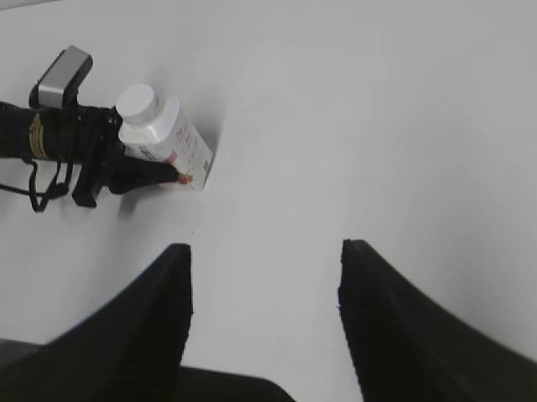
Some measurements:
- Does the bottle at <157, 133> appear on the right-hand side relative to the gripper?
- no
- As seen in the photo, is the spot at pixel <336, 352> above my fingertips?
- no
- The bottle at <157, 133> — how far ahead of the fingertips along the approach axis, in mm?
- approximately 285mm
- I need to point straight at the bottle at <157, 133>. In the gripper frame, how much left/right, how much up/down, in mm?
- left: 100mm / down: 45mm
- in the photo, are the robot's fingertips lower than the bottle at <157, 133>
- yes
